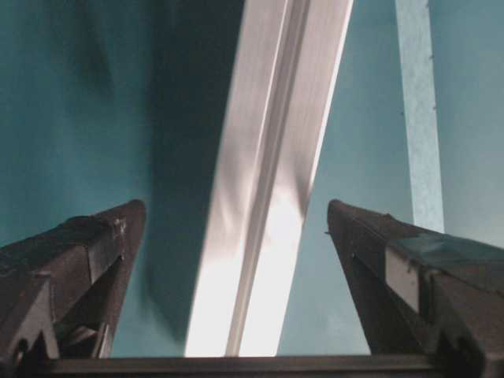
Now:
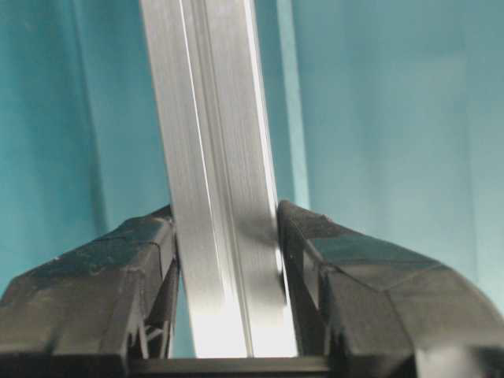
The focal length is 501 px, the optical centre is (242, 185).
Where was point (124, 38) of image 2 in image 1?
out of view
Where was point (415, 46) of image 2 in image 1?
out of view
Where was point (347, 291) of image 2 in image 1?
on the gripper
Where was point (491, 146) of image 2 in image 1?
out of view
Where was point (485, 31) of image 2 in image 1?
out of view
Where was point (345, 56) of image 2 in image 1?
out of view
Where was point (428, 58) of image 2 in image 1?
out of view
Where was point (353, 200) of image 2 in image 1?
out of view
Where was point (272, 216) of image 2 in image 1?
moved
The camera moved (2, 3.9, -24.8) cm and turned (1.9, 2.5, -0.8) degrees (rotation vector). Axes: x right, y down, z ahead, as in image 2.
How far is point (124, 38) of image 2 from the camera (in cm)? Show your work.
Match in image 1: out of view, so can't triangulate
Depth: about 44.4 cm
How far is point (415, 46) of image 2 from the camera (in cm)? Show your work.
Match in image 1: out of view, so can't triangulate
Depth: about 43.0 cm
